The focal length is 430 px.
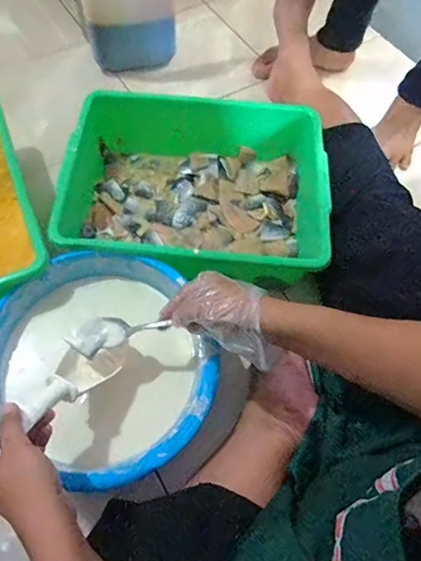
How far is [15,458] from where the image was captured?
0.338 meters

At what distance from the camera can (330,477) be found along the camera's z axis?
462 mm

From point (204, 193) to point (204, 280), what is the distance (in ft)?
1.014

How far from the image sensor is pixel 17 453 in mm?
342

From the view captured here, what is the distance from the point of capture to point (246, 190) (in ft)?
2.476

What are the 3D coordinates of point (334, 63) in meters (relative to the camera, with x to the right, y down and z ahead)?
(0.269, -0.472, 0.939)

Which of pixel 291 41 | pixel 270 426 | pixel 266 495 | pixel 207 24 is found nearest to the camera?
pixel 266 495

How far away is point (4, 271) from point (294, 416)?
486 millimetres

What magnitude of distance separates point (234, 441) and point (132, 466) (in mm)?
138

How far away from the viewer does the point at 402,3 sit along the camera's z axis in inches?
59.06

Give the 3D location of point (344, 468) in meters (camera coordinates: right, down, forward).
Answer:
(0.143, 0.200, 0.462)

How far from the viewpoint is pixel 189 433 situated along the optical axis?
47.8 centimetres

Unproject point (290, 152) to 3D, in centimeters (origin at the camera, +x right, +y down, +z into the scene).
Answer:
(13.8, -22.3, 75.0)

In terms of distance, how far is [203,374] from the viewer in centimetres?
50.6

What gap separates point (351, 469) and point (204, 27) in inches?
36.96

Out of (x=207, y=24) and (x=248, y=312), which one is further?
(x=207, y=24)

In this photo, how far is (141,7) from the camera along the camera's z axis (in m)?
0.824

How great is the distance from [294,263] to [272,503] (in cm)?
29.4

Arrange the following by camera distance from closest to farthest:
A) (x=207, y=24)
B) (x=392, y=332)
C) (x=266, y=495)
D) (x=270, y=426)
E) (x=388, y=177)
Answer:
(x=392, y=332) → (x=266, y=495) → (x=270, y=426) → (x=388, y=177) → (x=207, y=24)

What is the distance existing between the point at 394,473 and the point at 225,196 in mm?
526

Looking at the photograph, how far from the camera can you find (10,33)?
957 mm

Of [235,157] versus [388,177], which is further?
[235,157]
